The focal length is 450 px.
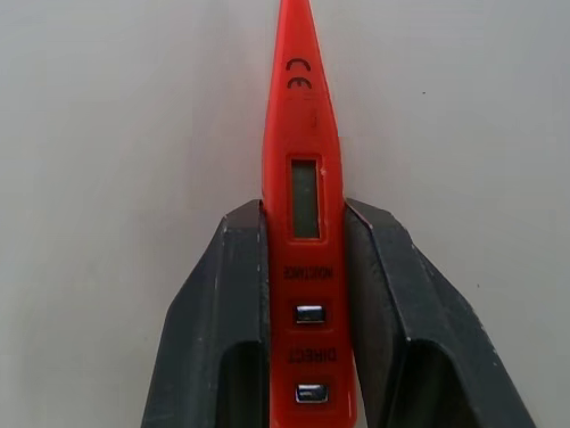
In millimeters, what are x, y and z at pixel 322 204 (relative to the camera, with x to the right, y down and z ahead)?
(7, -2, 88)

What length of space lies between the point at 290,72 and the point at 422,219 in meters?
0.042

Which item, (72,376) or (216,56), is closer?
(72,376)

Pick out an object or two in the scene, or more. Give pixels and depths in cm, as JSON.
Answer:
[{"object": "slim red tester screwdriver", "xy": [302, 204], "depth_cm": 8.8}]

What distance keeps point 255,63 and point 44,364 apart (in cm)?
8.1

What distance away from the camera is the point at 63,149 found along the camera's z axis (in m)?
0.101

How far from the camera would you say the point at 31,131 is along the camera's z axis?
0.101 m

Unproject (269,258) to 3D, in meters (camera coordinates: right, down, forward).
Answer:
(-0.003, 0.008, 0.085)

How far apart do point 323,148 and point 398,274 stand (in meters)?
0.032

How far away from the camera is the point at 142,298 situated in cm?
9.1

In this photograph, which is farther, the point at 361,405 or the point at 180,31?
the point at 180,31

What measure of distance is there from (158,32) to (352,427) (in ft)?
0.327

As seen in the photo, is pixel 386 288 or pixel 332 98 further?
pixel 332 98

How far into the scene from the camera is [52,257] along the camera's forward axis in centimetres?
9.4

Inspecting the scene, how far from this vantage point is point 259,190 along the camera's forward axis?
0.315ft

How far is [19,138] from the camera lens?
0.101 m

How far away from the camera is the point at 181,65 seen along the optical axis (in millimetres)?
108

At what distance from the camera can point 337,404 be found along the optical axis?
0.084 meters
